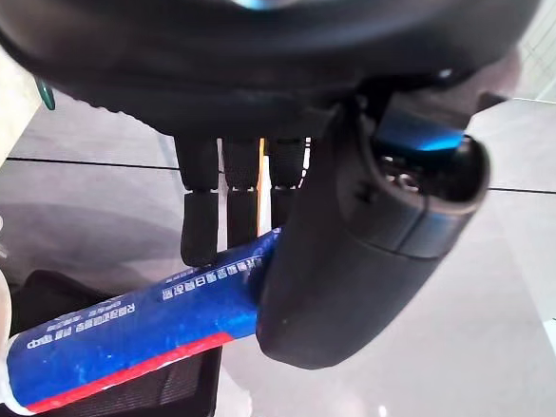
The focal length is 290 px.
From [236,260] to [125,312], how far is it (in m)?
0.052

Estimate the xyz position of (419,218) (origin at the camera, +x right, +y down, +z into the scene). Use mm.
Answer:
(23, 2, 47)

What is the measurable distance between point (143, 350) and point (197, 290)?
3.1 centimetres

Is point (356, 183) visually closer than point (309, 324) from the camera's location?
Yes

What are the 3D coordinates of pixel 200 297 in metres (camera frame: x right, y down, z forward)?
(-0.033, 0.037, 0.118)

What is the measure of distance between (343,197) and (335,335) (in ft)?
0.129

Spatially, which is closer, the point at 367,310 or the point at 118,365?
the point at 367,310

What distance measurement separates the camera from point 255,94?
0.164ft

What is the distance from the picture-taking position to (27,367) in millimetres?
112

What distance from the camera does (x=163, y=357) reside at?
116 millimetres

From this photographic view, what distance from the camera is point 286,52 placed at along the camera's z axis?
4.4cm

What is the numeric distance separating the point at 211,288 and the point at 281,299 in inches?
2.07

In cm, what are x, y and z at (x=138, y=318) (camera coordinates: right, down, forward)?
(-5.9, 4.6, 11.8)

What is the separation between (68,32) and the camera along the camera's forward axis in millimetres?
45

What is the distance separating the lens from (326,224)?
57 millimetres

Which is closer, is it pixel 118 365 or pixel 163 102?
pixel 163 102

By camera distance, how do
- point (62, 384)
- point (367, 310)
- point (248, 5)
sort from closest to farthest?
point (248, 5) < point (367, 310) < point (62, 384)

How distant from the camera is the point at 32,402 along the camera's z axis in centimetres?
11.1

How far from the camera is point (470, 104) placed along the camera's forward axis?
1.89 inches

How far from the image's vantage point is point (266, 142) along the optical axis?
0.472ft

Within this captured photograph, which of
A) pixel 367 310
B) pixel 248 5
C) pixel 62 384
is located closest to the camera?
pixel 248 5

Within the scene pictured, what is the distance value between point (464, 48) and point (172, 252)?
89.8 cm

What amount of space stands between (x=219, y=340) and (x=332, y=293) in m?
0.076
